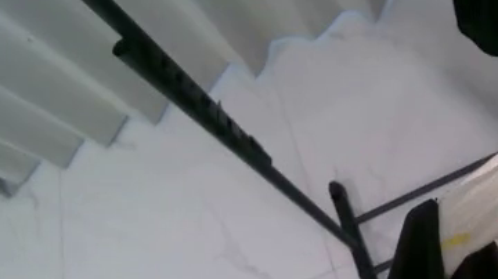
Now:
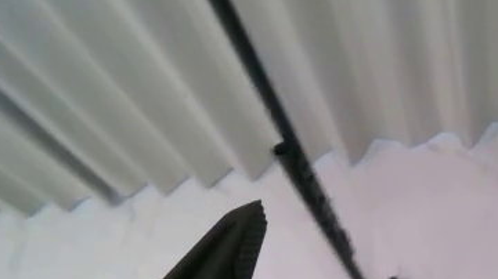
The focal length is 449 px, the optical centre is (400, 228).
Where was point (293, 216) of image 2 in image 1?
[211, 149]
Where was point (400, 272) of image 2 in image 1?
[338, 175]
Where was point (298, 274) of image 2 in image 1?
[234, 207]
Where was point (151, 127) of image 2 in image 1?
[8, 94]
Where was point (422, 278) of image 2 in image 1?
[362, 175]
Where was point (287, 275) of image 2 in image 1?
[223, 212]
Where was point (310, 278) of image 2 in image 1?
[248, 208]
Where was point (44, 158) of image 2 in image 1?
out of view
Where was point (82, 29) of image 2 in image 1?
out of view
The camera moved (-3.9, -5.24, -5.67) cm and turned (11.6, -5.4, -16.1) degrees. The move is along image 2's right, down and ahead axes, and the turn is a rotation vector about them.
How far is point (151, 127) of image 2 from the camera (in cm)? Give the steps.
Same point in image 1: (8, 94)
Lens distortion: too large to triangulate
Estimated depth ≈ 140.6 cm
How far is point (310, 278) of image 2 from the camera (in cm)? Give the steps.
Same point in image 1: (248, 208)
Lens distortion: small
With the camera's turn undone = (248, 208) rotated by (-11.6, 5.4, 16.1) degrees = (292, 263)
Shift in x = 292 - 310 = -18 px
Pixels from centre = 292 - 400 = -108 px
Depth = (focal length * move right - pixels from centre * move ahead) / shift = (449 * (-3.9) - (-108) * (-5.67)) / (-18) = (-1751.1 - 612.36) / (-18) = -2363.46 / (-18) = 131.3 cm
